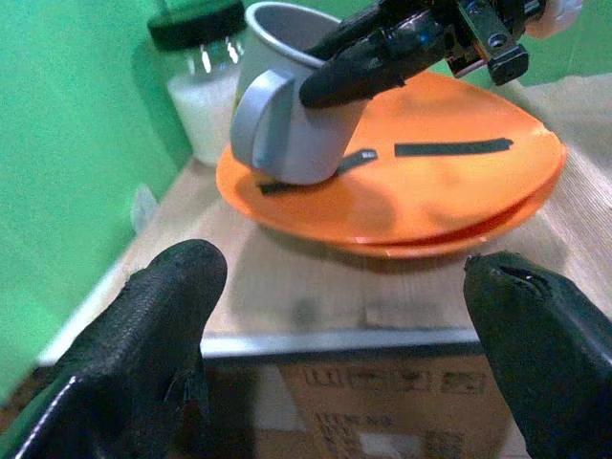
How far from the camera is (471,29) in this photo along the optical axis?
14.9 cm

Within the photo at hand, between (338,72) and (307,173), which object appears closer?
(338,72)

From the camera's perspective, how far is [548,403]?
0.223ft

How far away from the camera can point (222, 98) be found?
1.237ft

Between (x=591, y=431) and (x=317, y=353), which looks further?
(x=317, y=353)

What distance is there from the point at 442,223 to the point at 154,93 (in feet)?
1.072

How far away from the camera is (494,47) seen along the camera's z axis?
0.463 feet

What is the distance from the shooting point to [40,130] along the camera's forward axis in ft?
0.946

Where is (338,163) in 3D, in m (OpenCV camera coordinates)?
(0.018, -0.041, 0.247)

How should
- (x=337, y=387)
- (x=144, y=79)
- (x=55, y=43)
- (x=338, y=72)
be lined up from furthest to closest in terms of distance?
1. (x=337, y=387)
2. (x=144, y=79)
3. (x=55, y=43)
4. (x=338, y=72)

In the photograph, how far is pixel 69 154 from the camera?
0.309m

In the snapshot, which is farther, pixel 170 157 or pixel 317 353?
pixel 170 157

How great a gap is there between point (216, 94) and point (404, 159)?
200 millimetres

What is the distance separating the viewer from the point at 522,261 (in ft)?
0.286

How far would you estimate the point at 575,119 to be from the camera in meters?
0.376

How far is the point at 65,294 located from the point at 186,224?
11.1cm

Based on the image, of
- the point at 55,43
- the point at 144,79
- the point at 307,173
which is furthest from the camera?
the point at 144,79

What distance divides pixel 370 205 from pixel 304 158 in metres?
0.053

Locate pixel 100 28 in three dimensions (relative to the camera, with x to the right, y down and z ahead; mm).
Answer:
(-184, -177, 341)

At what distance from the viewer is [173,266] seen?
0.081m

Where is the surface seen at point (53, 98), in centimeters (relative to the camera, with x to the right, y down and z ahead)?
(-19.8, -10.1, 29.9)

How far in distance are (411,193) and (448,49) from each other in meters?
0.104

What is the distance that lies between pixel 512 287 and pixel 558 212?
0.797ft
